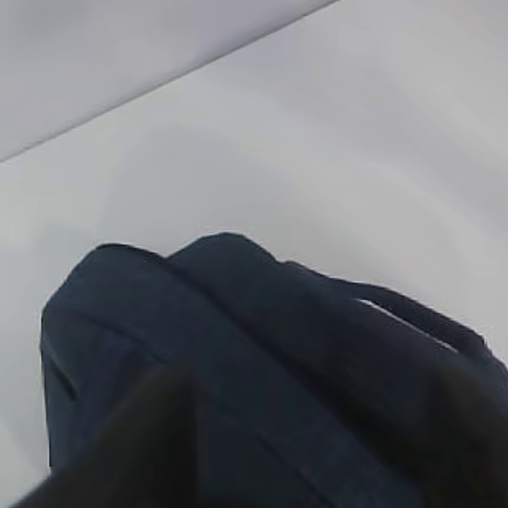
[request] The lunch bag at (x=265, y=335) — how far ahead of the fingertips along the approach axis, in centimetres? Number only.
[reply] 17.6
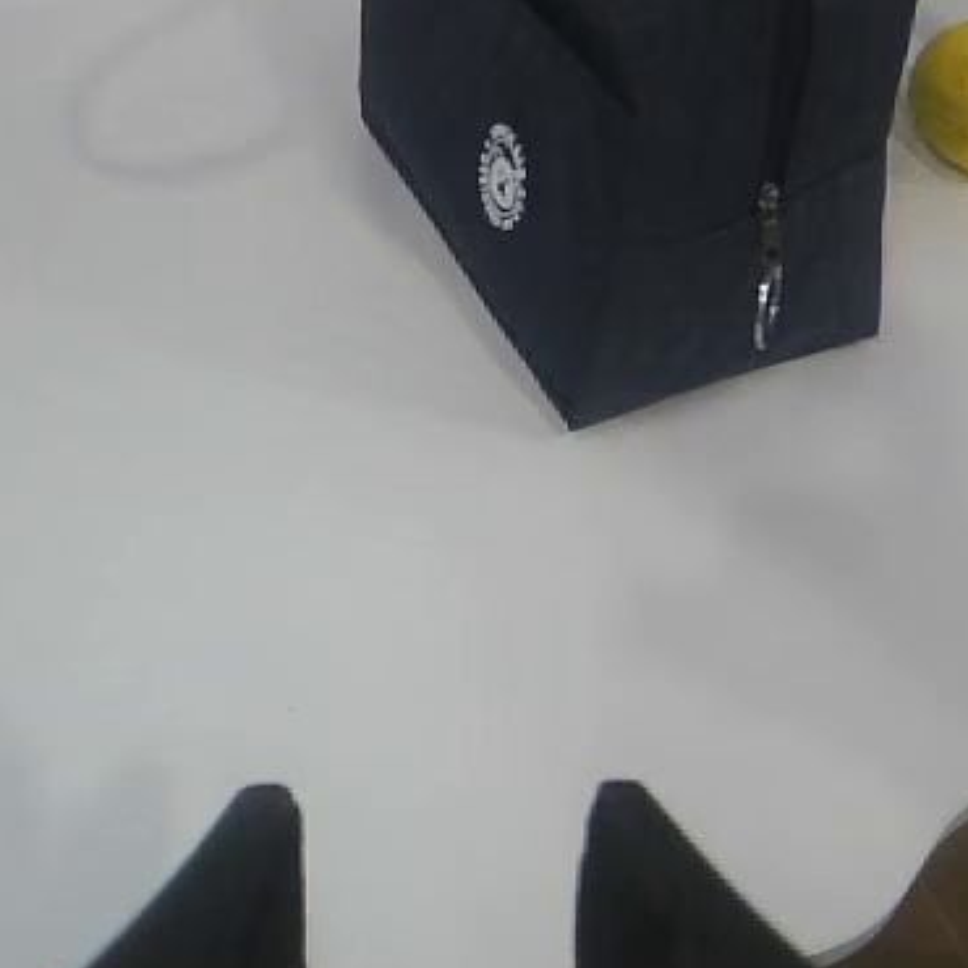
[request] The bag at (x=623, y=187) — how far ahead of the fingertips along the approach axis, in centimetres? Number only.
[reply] 29.8
